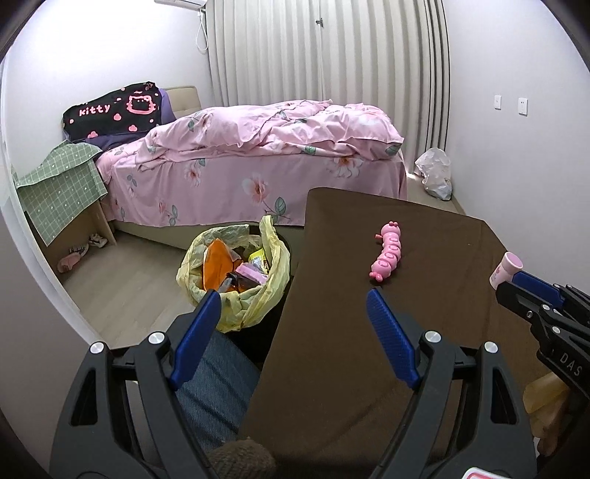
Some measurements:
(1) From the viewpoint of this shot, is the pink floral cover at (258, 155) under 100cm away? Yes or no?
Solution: Yes
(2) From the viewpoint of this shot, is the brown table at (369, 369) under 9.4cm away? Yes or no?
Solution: No
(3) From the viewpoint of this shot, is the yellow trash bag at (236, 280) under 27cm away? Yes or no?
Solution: No
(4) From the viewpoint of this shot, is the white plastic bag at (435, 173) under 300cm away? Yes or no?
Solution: Yes
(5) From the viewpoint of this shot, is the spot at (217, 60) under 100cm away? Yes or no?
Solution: No
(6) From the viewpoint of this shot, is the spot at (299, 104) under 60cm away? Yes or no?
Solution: No
